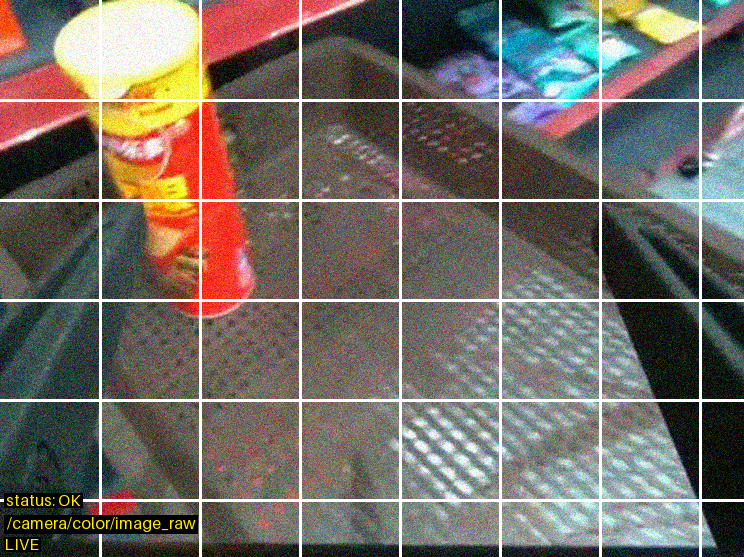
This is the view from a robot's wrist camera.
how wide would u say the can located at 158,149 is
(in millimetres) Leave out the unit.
70
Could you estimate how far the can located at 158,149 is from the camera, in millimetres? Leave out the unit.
321
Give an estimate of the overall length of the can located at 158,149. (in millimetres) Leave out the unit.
223
